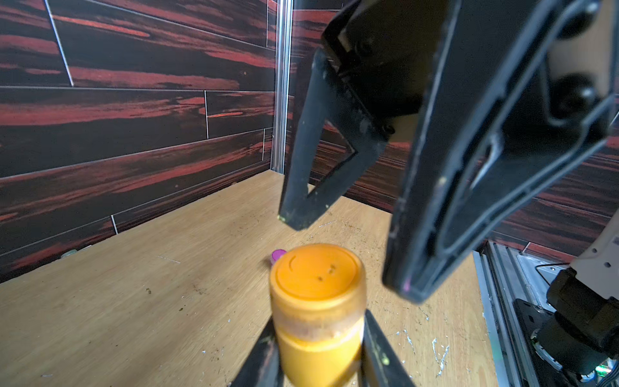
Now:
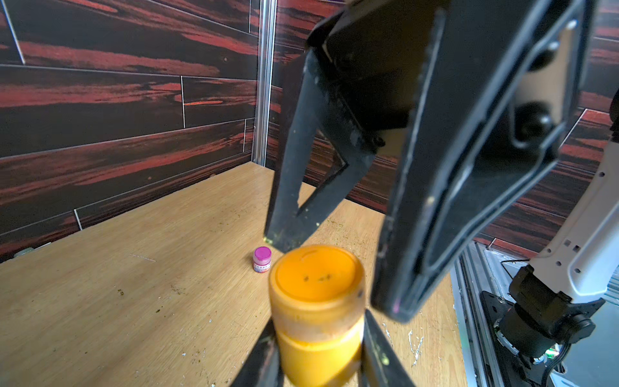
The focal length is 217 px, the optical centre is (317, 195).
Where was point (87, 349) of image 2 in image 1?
[118, 342]
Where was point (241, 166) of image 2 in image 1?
[261, 174]
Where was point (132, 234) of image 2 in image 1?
[160, 238]
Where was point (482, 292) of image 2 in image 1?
[515, 300]
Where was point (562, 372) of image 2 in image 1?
out of view
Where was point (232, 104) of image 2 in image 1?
[251, 114]
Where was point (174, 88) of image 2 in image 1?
[198, 101]
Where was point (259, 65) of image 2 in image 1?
[276, 77]
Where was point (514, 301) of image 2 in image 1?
[553, 310]
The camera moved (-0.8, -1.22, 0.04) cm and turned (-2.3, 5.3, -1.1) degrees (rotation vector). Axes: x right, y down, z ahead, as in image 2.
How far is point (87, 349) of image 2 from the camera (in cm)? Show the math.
Match in image 1: (118, 342)
Lens distortion: small, but non-square pixels can throw off triangulation
Depth by eye ≈ 26.1 cm
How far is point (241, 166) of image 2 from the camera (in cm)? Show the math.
Match in image 1: (261, 174)
Lens distortion: small
With the camera's turn undone = (261, 174) rotated by (2.3, -5.3, 1.1) degrees = (239, 163)
Parallax in y = 163 - 166 = -3 px, too small to triangulate
Depth by eye ≈ 75.2 cm
